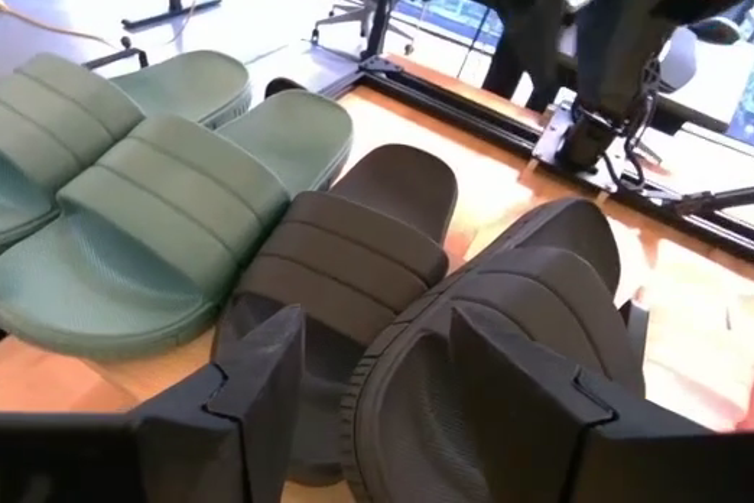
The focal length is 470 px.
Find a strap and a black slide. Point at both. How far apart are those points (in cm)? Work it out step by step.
Strap: pixel (176, 185), depth ≈ 21.4 cm
Black slide: pixel (350, 259), depth ≈ 20.4 cm
Gap in the image plane ≈ 8.6 cm
Depth gap = 21.4 − 20.4 = 1.0 cm
Distance = √(gap in the image plane² + depth gap²) = √(8.6² + 1.0²) = 8.7 cm
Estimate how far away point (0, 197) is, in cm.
22.0
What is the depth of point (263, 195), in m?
0.23
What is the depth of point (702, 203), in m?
0.63
